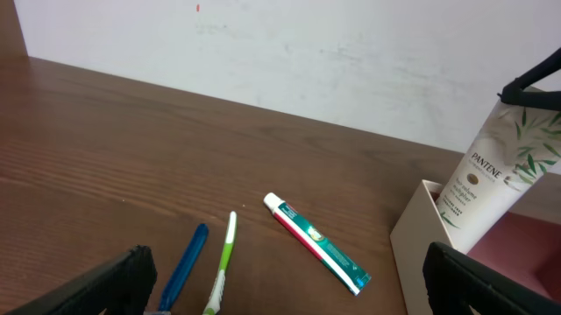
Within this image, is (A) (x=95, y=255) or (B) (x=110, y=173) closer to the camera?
(A) (x=95, y=255)

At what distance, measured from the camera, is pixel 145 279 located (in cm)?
9.0

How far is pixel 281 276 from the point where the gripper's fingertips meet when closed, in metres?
0.201

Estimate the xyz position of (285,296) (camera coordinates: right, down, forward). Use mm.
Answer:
(2, 128, 262)

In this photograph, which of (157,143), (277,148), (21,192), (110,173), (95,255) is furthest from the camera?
(277,148)

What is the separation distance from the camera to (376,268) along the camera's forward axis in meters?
0.312

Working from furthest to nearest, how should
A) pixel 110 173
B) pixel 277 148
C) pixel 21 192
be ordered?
pixel 277 148 → pixel 110 173 → pixel 21 192

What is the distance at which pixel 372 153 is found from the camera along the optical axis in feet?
1.768

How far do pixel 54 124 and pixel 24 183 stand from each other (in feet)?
0.444

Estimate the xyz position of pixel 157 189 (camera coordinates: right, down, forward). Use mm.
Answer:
(-152, 38, 344)

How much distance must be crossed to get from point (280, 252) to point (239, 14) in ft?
1.409

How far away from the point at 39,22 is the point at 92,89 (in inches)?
7.50

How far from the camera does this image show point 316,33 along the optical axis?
1.719 ft

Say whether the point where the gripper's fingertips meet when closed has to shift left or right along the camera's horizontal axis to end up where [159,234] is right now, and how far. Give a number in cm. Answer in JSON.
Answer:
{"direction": "left", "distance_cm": 12.6}

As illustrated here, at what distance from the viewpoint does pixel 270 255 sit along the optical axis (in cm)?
29.7

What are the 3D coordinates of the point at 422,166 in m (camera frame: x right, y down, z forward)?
(0.263, 0.016, 0.537)

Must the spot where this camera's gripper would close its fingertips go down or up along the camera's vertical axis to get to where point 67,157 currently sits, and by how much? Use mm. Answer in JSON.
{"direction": "up", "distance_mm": 35}

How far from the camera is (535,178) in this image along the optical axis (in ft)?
0.731

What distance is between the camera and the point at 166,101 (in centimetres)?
54.7

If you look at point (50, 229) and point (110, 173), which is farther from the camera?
point (110, 173)

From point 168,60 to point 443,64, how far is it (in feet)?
1.768

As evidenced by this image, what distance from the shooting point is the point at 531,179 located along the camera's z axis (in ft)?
0.735

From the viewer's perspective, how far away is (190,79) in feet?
1.943

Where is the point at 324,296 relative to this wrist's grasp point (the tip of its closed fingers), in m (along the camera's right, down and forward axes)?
(0.041, 0.098, 0.175)

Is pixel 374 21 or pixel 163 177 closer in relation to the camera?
pixel 163 177

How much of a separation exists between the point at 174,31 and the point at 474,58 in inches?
22.38

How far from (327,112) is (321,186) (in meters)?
0.237
